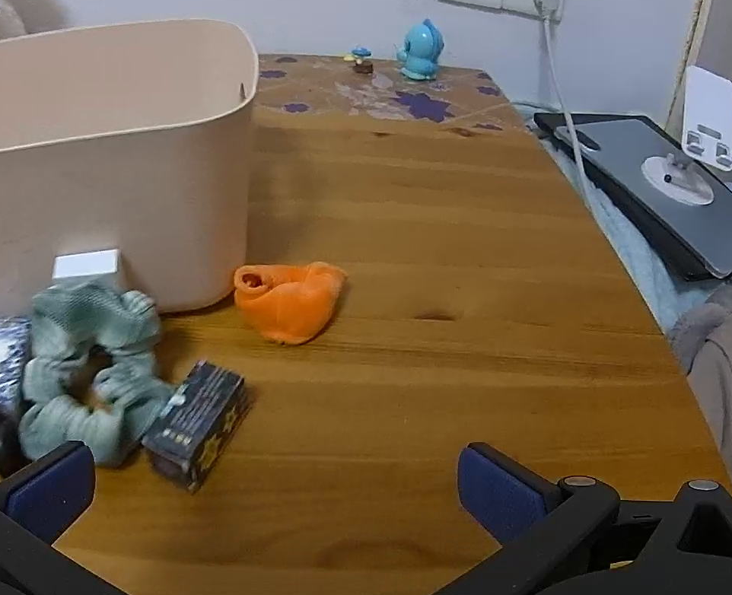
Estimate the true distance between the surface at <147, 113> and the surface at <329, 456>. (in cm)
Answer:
~30.0 cm
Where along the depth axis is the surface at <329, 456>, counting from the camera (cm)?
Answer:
~25.3 cm
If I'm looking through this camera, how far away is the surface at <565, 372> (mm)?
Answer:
~312 mm
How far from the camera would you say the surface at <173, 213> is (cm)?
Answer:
~25.1 cm
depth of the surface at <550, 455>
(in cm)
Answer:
~26.8 cm
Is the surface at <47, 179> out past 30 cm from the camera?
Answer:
Nope
